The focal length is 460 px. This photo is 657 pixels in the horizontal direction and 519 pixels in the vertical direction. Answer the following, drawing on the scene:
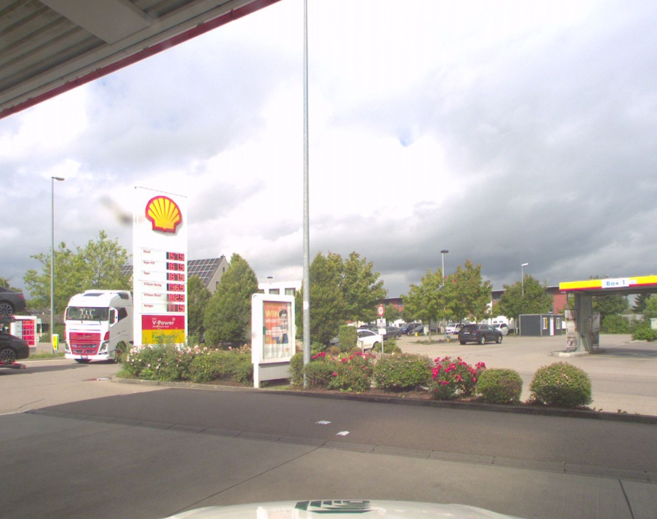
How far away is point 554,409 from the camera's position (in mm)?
7753

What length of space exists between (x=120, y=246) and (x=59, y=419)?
6134 cm

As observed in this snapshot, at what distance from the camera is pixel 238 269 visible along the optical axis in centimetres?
3359

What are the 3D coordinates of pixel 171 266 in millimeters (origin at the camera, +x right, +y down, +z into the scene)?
(-6151, 306, 18119)

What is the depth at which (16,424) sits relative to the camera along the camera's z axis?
792 centimetres

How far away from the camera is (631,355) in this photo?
23119mm

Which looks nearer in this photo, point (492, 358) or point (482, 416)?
point (482, 416)

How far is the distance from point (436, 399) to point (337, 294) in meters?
18.1

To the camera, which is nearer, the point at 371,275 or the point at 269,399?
the point at 269,399

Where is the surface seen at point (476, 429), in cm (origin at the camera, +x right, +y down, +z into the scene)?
(224, 252, 662)

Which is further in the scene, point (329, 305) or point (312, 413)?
point (329, 305)

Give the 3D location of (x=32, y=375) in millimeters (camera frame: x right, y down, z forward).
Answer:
(-12023, 4656, 18053)

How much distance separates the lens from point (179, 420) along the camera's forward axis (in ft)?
26.0

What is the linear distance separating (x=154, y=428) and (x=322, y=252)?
68.3 feet

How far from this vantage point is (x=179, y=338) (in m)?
17.9

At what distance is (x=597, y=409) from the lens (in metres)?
8.98

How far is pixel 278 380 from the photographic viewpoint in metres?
14.3

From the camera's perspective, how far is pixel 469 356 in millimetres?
23864

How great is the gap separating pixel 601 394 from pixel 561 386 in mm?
4132

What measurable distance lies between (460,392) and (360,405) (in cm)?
212

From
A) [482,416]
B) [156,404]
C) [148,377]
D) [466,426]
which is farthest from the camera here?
[148,377]

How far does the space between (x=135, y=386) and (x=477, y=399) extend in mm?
10234

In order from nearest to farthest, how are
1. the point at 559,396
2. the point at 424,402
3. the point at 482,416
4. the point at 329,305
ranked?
the point at 482,416 < the point at 559,396 < the point at 424,402 < the point at 329,305
